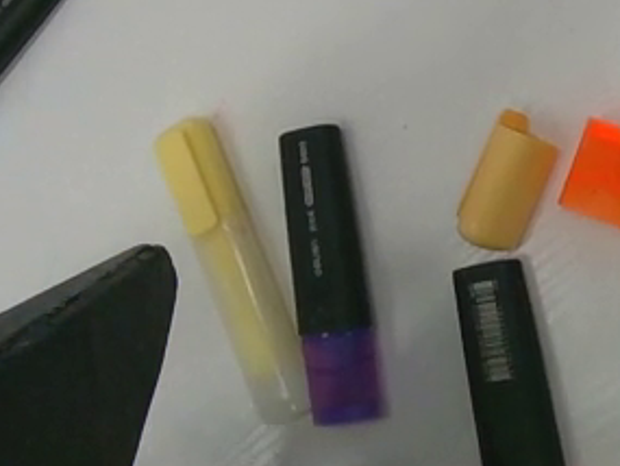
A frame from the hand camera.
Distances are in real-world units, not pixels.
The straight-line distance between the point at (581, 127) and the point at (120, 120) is 7.4 inches.
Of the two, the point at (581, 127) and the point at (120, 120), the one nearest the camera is the point at (581, 127).
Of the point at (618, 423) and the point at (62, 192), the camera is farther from the point at (62, 192).
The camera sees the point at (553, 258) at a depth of 11.0 inches.
